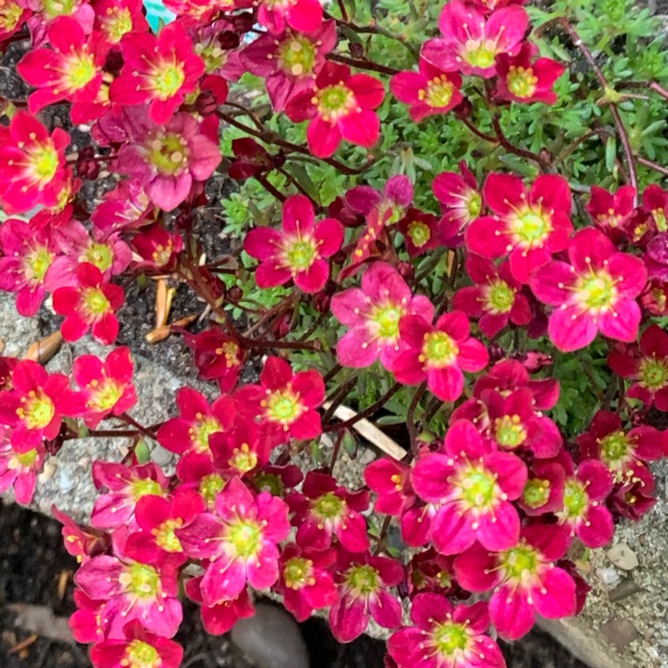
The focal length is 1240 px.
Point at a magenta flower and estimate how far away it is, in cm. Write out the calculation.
Position in the image: (470, 491)
Edges: (452, 425), (488, 548)
Size in the image = sqrt((488 - 452)^2 + (548 - 425)^2) = 128 px
Physical size ≈ 2.1 cm
Distance = focal length * physical size / size in the image = 1240 * 2.1 / 128 = 20.3 cm
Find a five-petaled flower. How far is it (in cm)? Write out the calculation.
Position in the image: (591, 292)
Edges: (569, 350), (610, 240)
Size in the image = sqrt((610 - 569)^2 + (350 - 240)^2) = 117 px
Physical size ≈ 2.1 cm
Distance = focal length * physical size / size in the image = 1240 * 2.1 / 117 = 22.3 cm
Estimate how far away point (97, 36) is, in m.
0.229
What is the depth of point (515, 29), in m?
0.232
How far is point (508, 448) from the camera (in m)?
0.209
